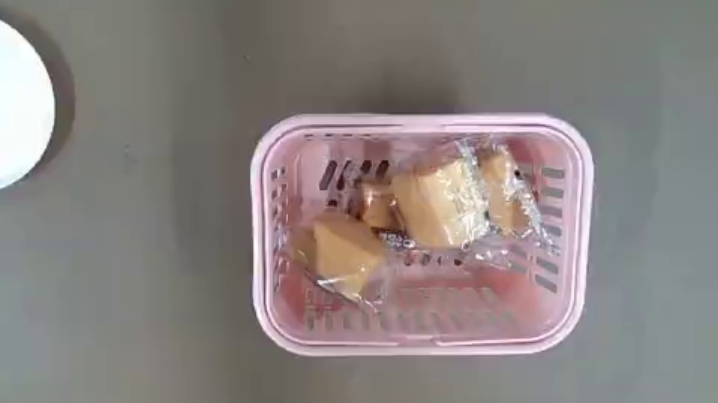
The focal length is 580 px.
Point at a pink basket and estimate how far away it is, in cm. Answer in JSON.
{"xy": [451, 307], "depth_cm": 57.5}
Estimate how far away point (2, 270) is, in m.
0.638
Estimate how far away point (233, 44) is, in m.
0.596
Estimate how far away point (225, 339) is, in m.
0.648
